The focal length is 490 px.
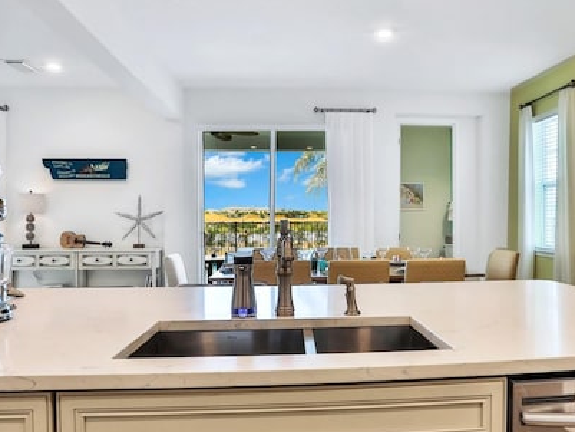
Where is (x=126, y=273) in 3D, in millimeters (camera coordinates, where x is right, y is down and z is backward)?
(-1846, 668, -5876)

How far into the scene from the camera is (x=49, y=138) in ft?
19.4

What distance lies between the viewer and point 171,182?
590cm

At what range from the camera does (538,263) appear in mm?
5116

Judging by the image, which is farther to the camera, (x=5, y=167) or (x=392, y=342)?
(x=5, y=167)

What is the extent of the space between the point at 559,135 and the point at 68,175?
17.3 feet

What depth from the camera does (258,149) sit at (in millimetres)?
5968

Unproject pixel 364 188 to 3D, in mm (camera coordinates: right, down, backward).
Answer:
(911, -317, -5679)

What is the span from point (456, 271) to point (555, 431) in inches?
96.5

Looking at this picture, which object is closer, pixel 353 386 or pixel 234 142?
pixel 353 386

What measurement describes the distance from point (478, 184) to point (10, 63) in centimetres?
512

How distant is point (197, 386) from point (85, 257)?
197 inches

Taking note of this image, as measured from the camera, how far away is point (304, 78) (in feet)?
17.4

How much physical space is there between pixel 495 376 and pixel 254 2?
10.3 feet

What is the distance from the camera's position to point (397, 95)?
5.76 meters

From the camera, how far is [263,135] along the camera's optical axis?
234 inches

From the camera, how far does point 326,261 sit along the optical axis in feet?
13.1

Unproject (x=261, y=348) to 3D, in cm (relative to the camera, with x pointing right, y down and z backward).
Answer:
(-7, 38, -142)

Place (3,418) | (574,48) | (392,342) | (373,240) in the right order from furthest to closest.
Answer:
(373,240) → (574,48) → (392,342) → (3,418)

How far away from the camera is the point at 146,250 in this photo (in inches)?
219

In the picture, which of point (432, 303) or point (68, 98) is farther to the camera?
point (68, 98)

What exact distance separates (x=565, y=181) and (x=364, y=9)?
2.53 metres

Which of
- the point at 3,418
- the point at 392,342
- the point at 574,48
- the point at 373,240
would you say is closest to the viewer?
the point at 3,418
